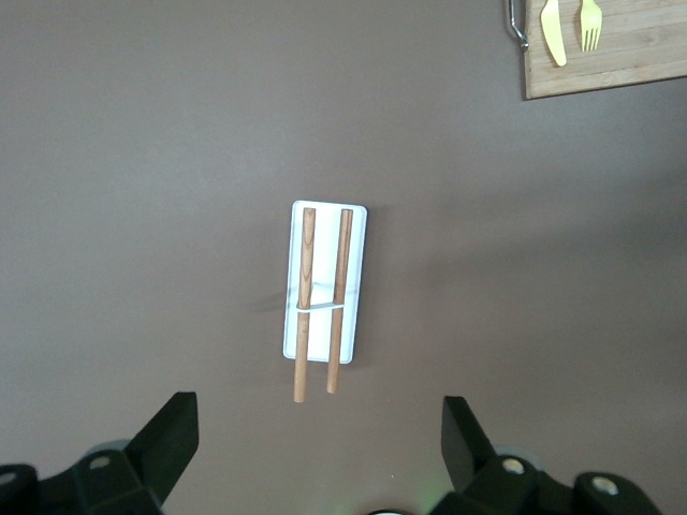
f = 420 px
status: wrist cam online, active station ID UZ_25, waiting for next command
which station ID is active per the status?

UZ_25

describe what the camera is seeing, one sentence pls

A plain grey-brown surface holds a white tray with two wooden sticks and, in the top right corner, a wooden board with a pale yellow knife and fork, while black gripper parts show at the bottom.

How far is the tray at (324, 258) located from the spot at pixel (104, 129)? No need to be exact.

36 centimetres.

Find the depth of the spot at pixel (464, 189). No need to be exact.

59 centimetres.

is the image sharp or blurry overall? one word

Sharp

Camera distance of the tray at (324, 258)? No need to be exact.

58 centimetres.

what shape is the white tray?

Rectangle with rounded corners

